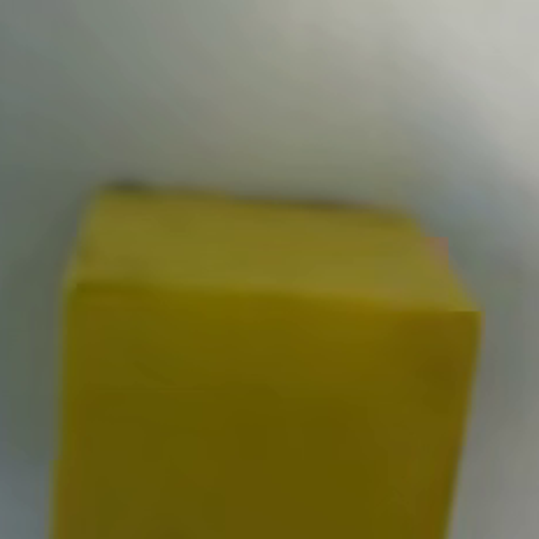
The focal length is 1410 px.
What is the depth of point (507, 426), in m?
0.190
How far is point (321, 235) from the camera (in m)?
0.170
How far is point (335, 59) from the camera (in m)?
0.174
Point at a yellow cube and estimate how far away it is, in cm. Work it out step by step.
Pixel: (261, 428)
Opposite edges: (61, 401), (460, 446)
Span in pixels = sqrt((460 - 61)**2 + (446 - 401)**2) = 402 px
Actual span ~ 4.3 cm
Distance from the camera = focal length * actual span / span in pixels = 1410 * 4.3 / 402 = 15.1 cm
